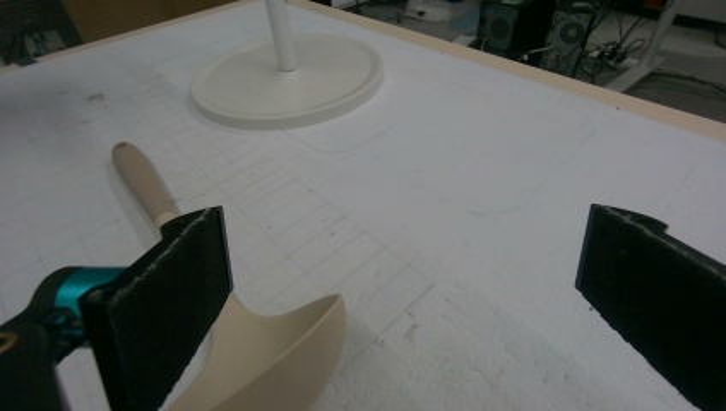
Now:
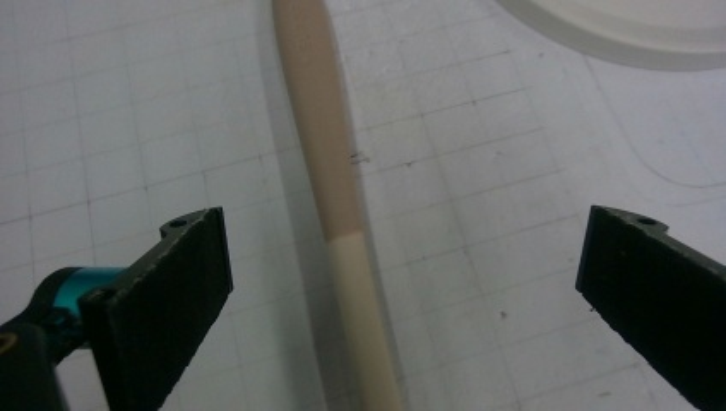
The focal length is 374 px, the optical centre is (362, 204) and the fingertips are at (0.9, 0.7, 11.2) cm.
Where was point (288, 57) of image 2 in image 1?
[123, 172]
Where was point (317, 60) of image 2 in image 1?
[139, 167]
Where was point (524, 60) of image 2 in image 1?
[253, 140]
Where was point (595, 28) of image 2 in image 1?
[277, 116]
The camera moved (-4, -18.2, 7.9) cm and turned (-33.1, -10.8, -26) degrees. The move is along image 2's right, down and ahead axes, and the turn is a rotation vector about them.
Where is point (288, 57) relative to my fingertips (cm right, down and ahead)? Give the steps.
In image 1: (123, 172)
Lens distortion: small
Corrected for the turn = (123, 172) rotated by (33.1, 10.8, 26) degrees = (251, -188)
Shift in y = -188 - 57 = -245 px
Pixels from centre = -188 - 204 = -392 px
Depth = (focal length * move down - pixels from centre * move ahead) / shift = (374 * (-18.2) - (-392) * 7.9) / (-245) = (-6806.8 - (-3096.8)) / (-245) = -3710 / (-245) = 15.1 cm
Right of the camera = (x - centre x) * depth / focal length = (288 - 362) * 15.1 / 374 = -3.0 cm
Down from the camera = (y - centre y) * depth / focal length = (57 - 204) * 15.1 / 374 = -5.9 cm
From the fingertips = (right, down, depth) - fingertips = (-3.0, -5.9, 15.1) - (0.9, 0.7, 11.2) = (-3.9, -6.6, 3.9) cm
Between the fingers? no
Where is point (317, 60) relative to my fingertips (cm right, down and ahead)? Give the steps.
In image 1: (139, 167)
Lens distortion: small
Corrected for the turn = (139, 167) rotated by (33.1, 10.8, 26) degrees = (270, -188)
Shift in y = -188 - 60 = -248 px
Pixels from centre = -188 - 204 = -392 px
Depth = (focal length * move down - pixels from centre * move ahead) / shift = (374 * (-18.2) - (-392) * 7.9) / (-248) = (-6806.8 - (-3096.8)) / (-248) = -3710 / (-248) = 15.0 cm
Right of the camera = (x - centre x) * depth / focal length = (317 - 362) * 15.0 / 374 = -1.8 cm
Down from the camera = (y - centre y) * depth / focal length = (60 - 204) * 15.0 / 374 = -5.8 cm
From the fingertips = (right, down, depth) - fingertips = (-1.8, -5.8, 15.0) - (0.9, 0.7, 11.2) = (-2.7, -6.5, 3.8) cm
Between the fingers? no
